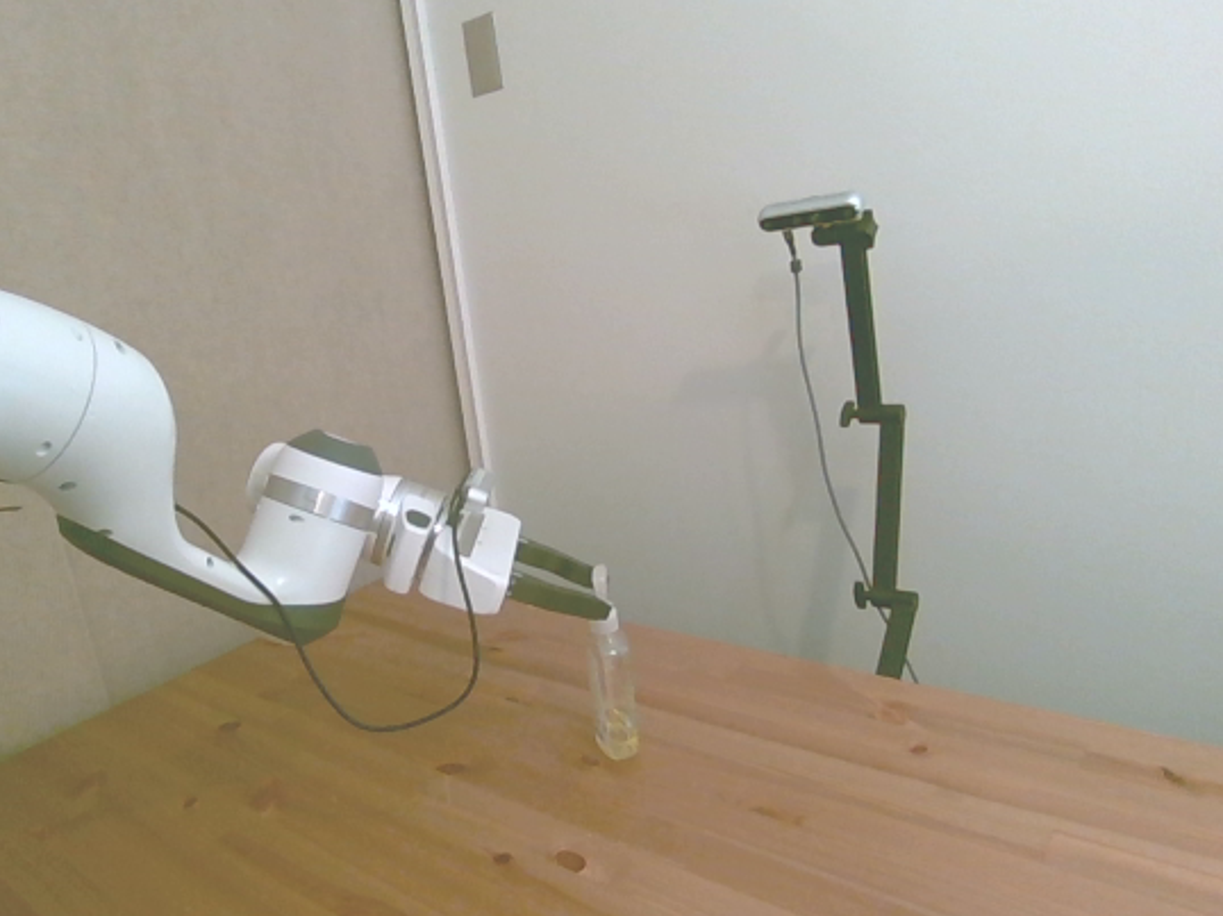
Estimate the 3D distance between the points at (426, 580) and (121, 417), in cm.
30.5
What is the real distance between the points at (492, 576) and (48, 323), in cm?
39.0
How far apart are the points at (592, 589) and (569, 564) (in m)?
0.04
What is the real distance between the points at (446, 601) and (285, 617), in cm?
13.7
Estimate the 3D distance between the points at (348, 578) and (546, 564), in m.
0.22
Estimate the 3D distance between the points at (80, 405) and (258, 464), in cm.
28.7
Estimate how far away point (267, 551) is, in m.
0.73
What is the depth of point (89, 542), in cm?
59.7
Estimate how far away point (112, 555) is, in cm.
60.6
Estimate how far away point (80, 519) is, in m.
0.59
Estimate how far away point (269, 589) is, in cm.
71.5
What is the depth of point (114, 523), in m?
0.59
